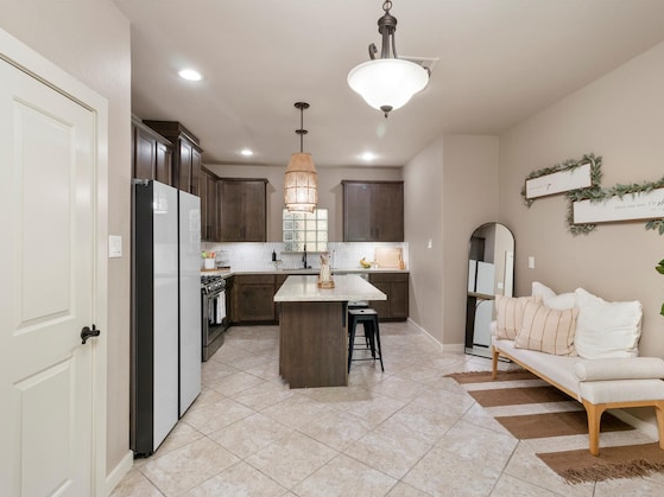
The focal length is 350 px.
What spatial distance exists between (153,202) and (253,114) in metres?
2.00

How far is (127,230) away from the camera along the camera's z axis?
2.26m

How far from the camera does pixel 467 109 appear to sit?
367 centimetres

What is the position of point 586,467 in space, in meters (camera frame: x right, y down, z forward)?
(1.59, 1.37, 2.14)

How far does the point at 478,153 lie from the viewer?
4558mm

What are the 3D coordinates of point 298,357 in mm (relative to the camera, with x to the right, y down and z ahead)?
(-318, 1072, 3497)

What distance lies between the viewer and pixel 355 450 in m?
2.40

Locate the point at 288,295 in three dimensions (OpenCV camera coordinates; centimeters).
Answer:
(-38, 42, 316)

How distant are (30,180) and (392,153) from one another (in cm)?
481

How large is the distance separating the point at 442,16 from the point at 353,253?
16.1ft

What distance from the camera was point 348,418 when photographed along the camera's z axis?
112 inches

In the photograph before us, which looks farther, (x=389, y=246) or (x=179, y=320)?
(x=389, y=246)

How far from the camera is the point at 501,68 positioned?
110 inches

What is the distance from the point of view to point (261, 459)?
91.7 inches

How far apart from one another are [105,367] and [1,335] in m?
0.68

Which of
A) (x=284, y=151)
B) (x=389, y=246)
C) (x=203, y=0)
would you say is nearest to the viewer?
(x=203, y=0)

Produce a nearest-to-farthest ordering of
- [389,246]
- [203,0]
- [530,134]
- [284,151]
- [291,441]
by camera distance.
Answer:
1. [203,0]
2. [291,441]
3. [530,134]
4. [284,151]
5. [389,246]

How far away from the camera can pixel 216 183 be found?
6135mm

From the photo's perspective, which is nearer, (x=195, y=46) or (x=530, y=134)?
(x=195, y=46)

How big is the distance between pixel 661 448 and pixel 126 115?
4161 mm

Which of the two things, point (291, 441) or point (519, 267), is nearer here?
point (291, 441)

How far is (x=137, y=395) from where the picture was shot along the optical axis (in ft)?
7.74

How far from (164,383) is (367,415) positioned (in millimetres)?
1562
